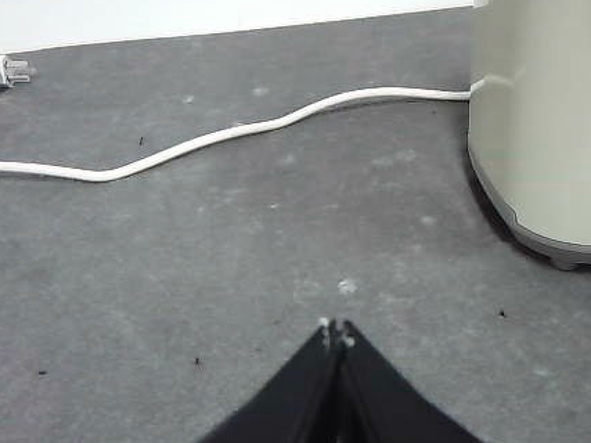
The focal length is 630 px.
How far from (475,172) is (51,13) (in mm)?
548

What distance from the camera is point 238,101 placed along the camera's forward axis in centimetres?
56.3

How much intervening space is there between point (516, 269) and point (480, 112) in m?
0.094

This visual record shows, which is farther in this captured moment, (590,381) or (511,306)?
(511,306)

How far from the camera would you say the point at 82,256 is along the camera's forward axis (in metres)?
0.386

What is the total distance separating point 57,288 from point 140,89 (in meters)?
0.303

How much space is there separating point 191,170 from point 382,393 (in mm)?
382

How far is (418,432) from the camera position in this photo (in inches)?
3.35

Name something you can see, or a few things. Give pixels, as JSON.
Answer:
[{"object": "white power cord", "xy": [183, 147]}]

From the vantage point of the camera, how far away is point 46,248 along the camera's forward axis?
1.306 feet

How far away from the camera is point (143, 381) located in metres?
0.294

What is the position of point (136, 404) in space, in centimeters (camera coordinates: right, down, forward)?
(-6.9, 8.1, 28.3)

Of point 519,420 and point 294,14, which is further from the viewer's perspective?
point 294,14

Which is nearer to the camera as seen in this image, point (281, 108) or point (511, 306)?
point (511, 306)

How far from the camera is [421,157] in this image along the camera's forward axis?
43.9 centimetres

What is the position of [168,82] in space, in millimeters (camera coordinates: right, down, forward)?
(-124, -136, 623)

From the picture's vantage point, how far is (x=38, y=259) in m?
0.389

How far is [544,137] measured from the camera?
280mm
